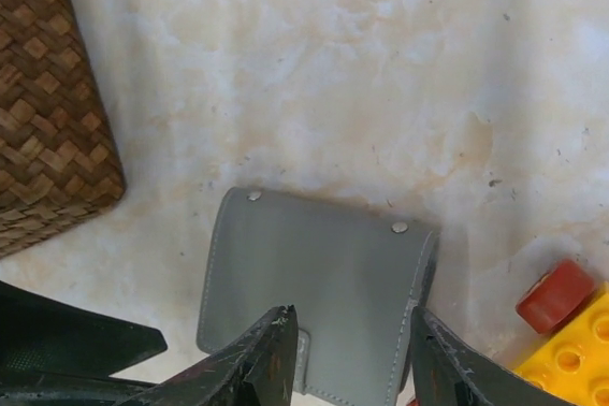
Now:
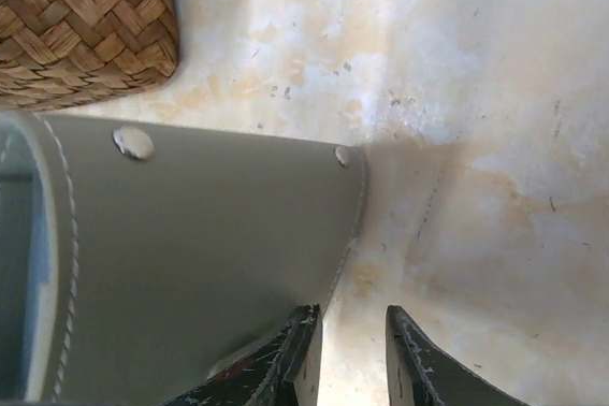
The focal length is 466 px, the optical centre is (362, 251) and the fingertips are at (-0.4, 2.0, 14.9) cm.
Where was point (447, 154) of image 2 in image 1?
[321, 193]
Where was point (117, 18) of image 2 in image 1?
[77, 164]
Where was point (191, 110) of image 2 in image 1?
[140, 217]
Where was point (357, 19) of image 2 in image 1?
[247, 128]
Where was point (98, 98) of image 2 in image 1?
[61, 229]
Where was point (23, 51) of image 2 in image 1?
[16, 197]
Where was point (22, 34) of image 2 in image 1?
[14, 186]
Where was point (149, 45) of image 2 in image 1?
[102, 178]
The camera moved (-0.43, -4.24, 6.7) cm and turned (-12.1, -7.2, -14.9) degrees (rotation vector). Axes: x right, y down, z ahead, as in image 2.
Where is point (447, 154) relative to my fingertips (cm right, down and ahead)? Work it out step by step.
Match in image 1: (321, 193)
Lens distortion: small
With the camera's turn undone = (321, 193) rotated by (12.1, 7.2, 14.9) degrees = (409, 88)
Shift in y = 88 - 154 = -66 px
Pixels from centre = 88 - 251 = -163 px
Depth = (focal length · move down - pixels from centre · move ahead) / shift = (466 · (-4.24) - (-163) · 6.7) / (-66) = (-1975.84 - (-1092.1)) / (-66) = -883.74 / (-66) = 13.4 cm
Right of the camera = (x - centre x) · depth / focal length = (447 - 362) · 13.4 / 466 = 2.4 cm
Down from the camera = (y - centre y) · depth / focal length = (154 - 251) · 13.4 / 466 = -2.8 cm
Offset = (right, down, depth) - fingertips = (2.4, -2.8, 13.4) - (-0.4, 2.0, 14.9) = (2.8, -4.8, -1.5) cm
Between the fingers? no
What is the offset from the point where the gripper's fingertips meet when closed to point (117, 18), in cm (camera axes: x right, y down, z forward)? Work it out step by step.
Match in image 1: (77, 164)
Lens distortion: small
With the camera's turn undone = (77, 164) rotated by (12.1, 7.2, 14.9) degrees = (177, 1)
Shift in x = 177 - 117 = 60 px
Pixels from centre = 177 - 362 = -185 px
Depth = (focal length · move right - pixels from centre · move ahead) / shift = (466 · (-0.43) - (-185) · 6.7) / 60 = (-200.38 - (-1239.5)) / 60 = 1039.12 / 60 = 17.3 cm
Right of the camera ≈ -9.2 cm
Down from the camera ≈ -8.8 cm
Offset = (right, down, depth) - fingertips = (-9.2, -8.8, 17.3) - (-0.4, 2.0, 14.9) = (-8.8, -10.8, 2.4) cm
Between the fingers? no
